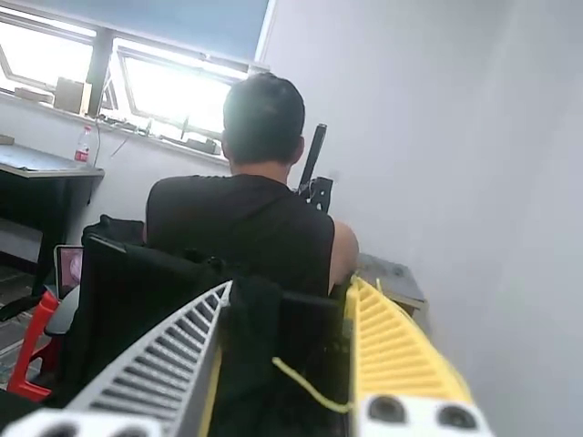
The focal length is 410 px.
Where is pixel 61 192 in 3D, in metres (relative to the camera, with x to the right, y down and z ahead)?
(-1.365, -0.132, 2.568)

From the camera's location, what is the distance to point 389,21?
87.44 inches

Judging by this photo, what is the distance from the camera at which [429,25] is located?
217.6 cm

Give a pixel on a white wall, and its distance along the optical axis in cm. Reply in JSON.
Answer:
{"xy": [456, 137], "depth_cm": 215.3}

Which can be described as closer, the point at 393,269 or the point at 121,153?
the point at 393,269

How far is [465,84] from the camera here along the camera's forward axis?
2.139m

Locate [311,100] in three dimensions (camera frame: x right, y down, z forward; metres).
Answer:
(0.166, -0.640, 2.331)

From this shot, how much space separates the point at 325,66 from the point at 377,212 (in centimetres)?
86.7

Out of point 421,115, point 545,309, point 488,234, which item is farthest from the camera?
point 421,115

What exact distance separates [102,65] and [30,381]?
1873mm

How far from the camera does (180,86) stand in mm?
2563

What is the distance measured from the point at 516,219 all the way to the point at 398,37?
1.183 metres

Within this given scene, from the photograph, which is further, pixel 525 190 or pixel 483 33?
pixel 483 33

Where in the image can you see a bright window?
[173,91]

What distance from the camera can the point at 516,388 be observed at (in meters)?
1.322

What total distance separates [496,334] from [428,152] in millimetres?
1026

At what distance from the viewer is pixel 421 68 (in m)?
2.189

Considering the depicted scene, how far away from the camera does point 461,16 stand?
2139 mm

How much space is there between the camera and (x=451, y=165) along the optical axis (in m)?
2.166
